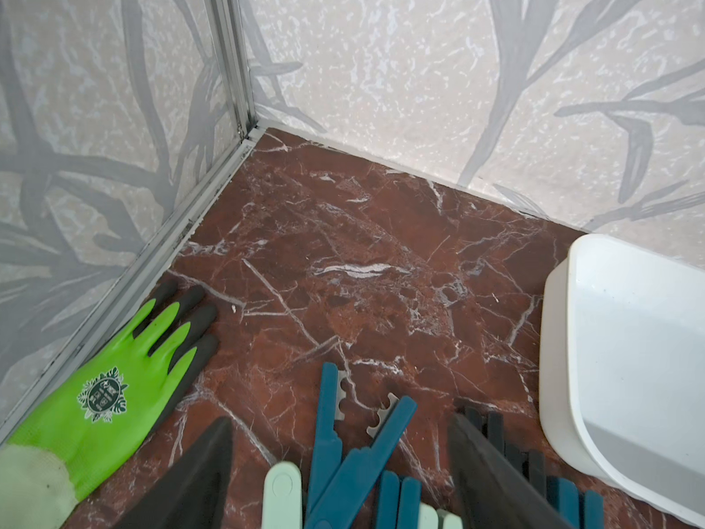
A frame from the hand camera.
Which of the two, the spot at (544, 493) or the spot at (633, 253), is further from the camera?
the spot at (633, 253)
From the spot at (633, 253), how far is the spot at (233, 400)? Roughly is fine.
around 48 cm
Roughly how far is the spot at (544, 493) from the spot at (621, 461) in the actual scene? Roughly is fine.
around 11 cm
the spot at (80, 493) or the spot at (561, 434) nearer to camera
the spot at (80, 493)
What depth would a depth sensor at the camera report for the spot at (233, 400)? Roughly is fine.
around 29 cm
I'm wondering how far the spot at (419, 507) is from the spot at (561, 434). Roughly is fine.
around 15 cm
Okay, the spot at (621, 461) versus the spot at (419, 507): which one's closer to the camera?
the spot at (419, 507)
